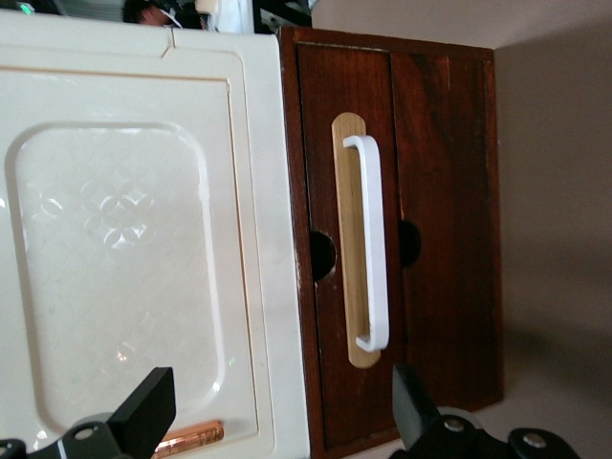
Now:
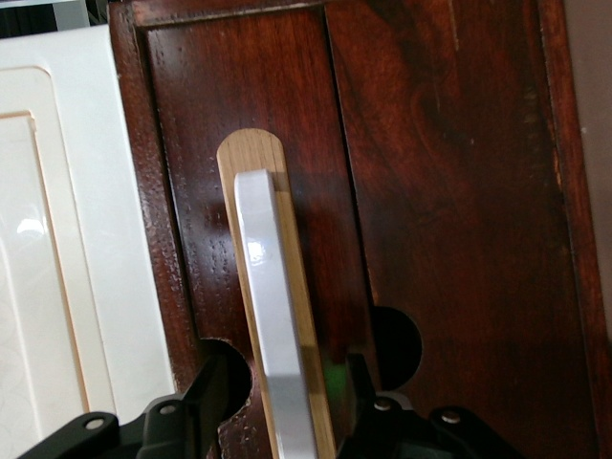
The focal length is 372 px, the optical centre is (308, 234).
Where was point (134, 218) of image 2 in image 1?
[281, 153]
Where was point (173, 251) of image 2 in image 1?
[303, 174]
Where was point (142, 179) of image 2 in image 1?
[289, 131]
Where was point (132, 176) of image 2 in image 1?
[283, 128]
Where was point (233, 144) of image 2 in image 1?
[342, 120]
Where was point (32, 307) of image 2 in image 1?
[214, 200]
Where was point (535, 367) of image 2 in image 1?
[471, 260]
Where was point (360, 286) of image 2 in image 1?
[395, 208]
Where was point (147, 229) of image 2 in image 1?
[290, 159]
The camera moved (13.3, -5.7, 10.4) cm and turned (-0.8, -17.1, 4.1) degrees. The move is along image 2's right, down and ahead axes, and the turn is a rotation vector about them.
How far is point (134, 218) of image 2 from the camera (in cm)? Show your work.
In image 1: (281, 153)
Lens distortion: small
Without the rotation = (281, 153) rotated by (0.8, 17.1, -4.1) degrees = (387, 144)
Parallax in x = 387 - 134 = 253 px
Pixels from centre = 387 - 308 = 79 px
Depth = (focal length * move right - pixels from centre * move ahead) / parallax = (372 * 13.3 - 79 * 10.4) / 253 = (4947.6 - 821.6) / 253 = 4126 / 253 = 16.3 cm
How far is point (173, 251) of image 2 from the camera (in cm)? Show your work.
In image 1: (303, 174)
Lens distortion: small
Without the rotation = (303, 174) rotated by (0.8, 17.1, -4.1) degrees = (412, 163)
Parallax in x = 412 - 173 = 239 px
Pixels from centre = 412 - 308 = 104 px
Depth = (focal length * move right - pixels from centre * move ahead) / parallax = (372 * 13.3 - 104 * 10.4) / 239 = (4947.6 - 1081.6) / 239 = 3866 / 239 = 16.2 cm
